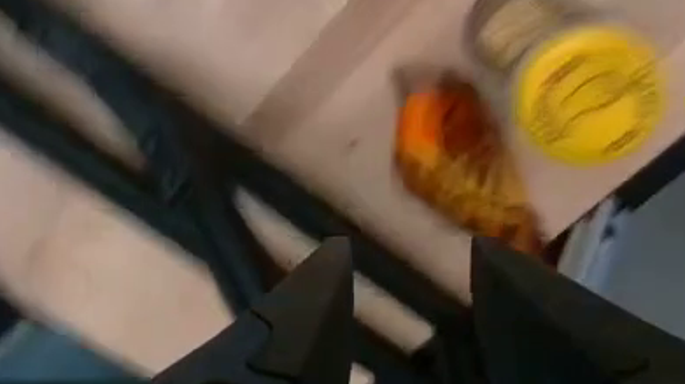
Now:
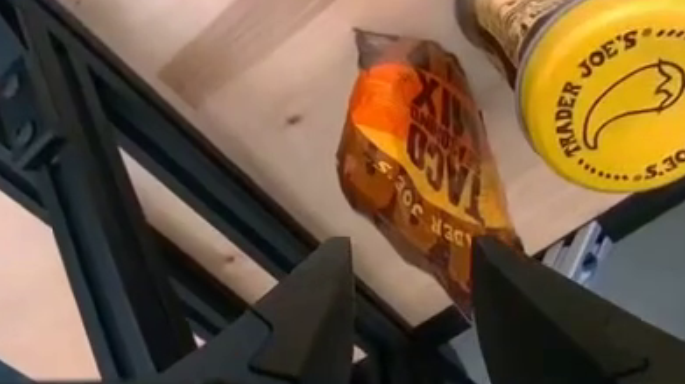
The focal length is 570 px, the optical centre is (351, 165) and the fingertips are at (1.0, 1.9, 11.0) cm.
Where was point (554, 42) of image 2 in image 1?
[528, 69]
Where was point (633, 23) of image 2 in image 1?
[575, 51]
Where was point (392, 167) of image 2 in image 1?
[432, 167]
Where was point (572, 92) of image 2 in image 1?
[544, 101]
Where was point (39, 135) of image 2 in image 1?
[176, 178]
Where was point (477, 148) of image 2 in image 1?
[496, 144]
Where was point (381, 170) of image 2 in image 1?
[424, 170]
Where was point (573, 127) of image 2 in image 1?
[550, 124]
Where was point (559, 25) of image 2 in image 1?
[530, 57]
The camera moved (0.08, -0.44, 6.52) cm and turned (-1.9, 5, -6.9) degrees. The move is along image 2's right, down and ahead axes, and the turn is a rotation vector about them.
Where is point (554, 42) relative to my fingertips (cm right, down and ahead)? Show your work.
In image 1: (528, 69)
Lens distortion: small
Without the rotation = (528, 69) rotated by (1.9, -5, 6.9) degrees = (487, 71)
Disparity in x = 487 - 554 = -67 px
Pixels from centre = 487 - 351 = 136 px
Depth = (focal length × move right - pixels from centre × move ahead) / disparity = (570 × 0.08 - 136 × 6.52) / (-67) = (45.6 - 886.72) / (-67) = -841.12 / (-67) = 12.6 cm
Right of the camera = (x - centre x) × depth / focal length = (554 - 351) × 12.6 / 570 = 4.5 cm
Down from the camera = (y - centre y) × depth / focal length = (42 - 165) × 12.6 / 570 = -2.7 cm
From the fingertips = (right, down, depth) - fingertips = (4.5, -2.7, 12.6) - (1.0, 1.9, 11.0) = (3.5, -4.6, 1.6) cm
Between the fingers? no
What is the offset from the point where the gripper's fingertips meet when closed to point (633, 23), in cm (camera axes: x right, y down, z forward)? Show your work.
In image 1: (575, 51)
Lens distortion: small
Without the rotation = (575, 51) rotated by (1.9, -5, 6.9) degrees = (533, 59)
Disparity in x = 533 - 633 = -100 px
Pixels from centre = 533 - 351 = 182 px
Depth = (focal length × move right - pixels from centre × move ahead) / disparity = (570 × 0.08 - 182 × 6.52) / (-100) = (45.6 - 1186.64) / (-100) = -1141.04 / (-100) = 11.4 cm
Right of the camera = (x - centre x) × depth / focal length = (633 - 351) × 11.4 / 570 = 5.6 cm
Down from the camera = (y - centre y) × depth / focal length = (23 - 165) × 11.4 / 570 = -2.8 cm
From the fingertips = (right, down, depth) - fingertips = (5.6, -2.8, 11.4) - (1.0, 1.9, 11.0) = (4.6, -4.7, 0.4) cm
Between the fingers? no
